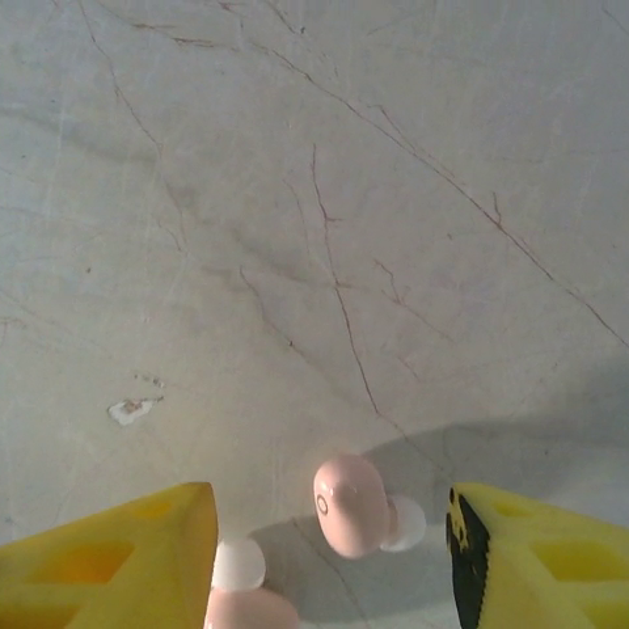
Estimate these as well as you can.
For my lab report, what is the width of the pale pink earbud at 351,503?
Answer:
1.8 centimeters
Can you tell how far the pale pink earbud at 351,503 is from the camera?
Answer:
11.1 centimeters
